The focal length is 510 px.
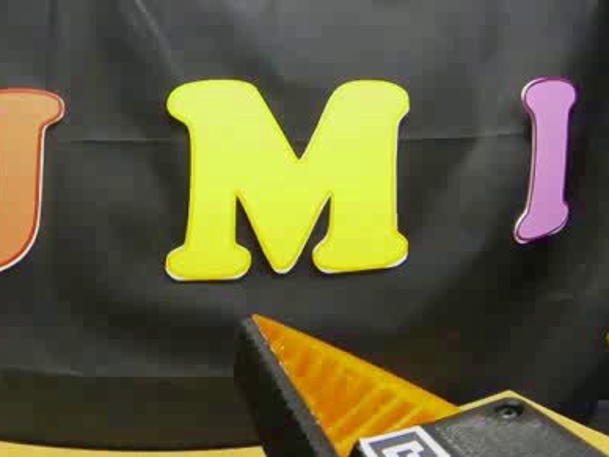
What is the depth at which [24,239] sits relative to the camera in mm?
562

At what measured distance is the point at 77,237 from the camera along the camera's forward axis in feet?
1.906

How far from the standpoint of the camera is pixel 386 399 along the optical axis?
0.114 m

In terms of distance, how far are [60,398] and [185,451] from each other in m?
0.215

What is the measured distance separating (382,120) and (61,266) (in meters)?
0.474

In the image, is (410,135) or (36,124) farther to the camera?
(410,135)

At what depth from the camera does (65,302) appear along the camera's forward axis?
0.582 m

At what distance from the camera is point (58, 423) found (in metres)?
0.604

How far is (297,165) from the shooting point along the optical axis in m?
0.643

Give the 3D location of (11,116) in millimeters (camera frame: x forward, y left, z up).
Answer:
(545, 370, 154)

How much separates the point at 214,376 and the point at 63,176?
36.5 centimetres

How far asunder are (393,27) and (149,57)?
0.352 metres

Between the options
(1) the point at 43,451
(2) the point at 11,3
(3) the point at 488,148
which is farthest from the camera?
(3) the point at 488,148

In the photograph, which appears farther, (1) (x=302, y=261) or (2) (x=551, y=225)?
(2) (x=551, y=225)

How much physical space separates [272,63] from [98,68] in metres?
0.230

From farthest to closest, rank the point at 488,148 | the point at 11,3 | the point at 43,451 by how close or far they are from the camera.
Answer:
the point at 488,148 > the point at 43,451 > the point at 11,3

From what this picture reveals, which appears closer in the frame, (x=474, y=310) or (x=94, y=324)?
(x=94, y=324)

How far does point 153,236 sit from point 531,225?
0.586 meters

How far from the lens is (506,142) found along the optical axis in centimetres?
74.8

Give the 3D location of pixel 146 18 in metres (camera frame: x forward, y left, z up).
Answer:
(0.574, 0.195, 0.310)

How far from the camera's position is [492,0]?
70.7 centimetres

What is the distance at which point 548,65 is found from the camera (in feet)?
2.483

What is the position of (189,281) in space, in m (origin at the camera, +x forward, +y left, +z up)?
(0.625, 0.142, -0.079)
